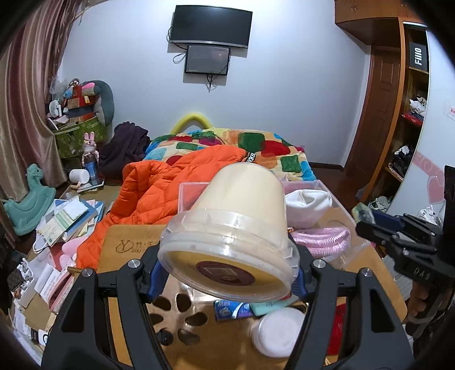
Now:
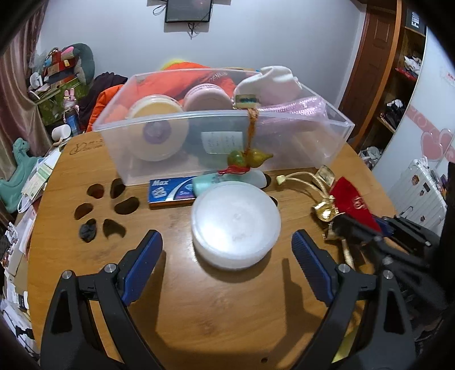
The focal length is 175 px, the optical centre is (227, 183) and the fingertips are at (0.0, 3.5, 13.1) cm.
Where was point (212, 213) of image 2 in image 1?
[271, 332]
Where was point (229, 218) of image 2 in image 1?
[282, 334]
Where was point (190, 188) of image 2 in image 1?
[248, 307]
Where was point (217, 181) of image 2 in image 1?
[270, 304]
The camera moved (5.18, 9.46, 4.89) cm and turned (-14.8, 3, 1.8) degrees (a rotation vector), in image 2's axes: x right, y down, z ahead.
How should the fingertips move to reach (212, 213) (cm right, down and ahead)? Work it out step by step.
In image 1: (271, 332)
Lens distortion: too large to triangulate
Estimated depth ≈ 11.4 cm
Right of the camera = (x - centre x) * depth / focal length = (212 - 227) * 11.4 / 175 = -1.0 cm
Down from the camera = (y - centre y) * depth / focal length = (213 - 183) * 11.4 / 175 = 2.0 cm
Offset = (right, down, depth) - fingertips = (-1.0, 2.0, 11.4) - (0.0, 3.5, 13.1) = (-1.0, -1.5, -1.7) cm
Between the fingers? no
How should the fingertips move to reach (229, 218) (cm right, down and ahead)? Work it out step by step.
In image 1: (282, 334)
Lens distortion: too large to triangulate
Estimated depth ≈ 11.4 cm
Right of the camera = (x - centre x) * depth / focal length = (229 - 227) * 11.4 / 175 = 0.1 cm
Down from the camera = (y - centre y) * depth / focal length = (218 - 183) * 11.4 / 175 = 2.3 cm
Offset = (right, down, depth) - fingertips = (0.1, 2.3, 11.4) - (0.0, 3.5, 13.1) = (0.1, -1.2, -1.7) cm
Between the fingers? maybe
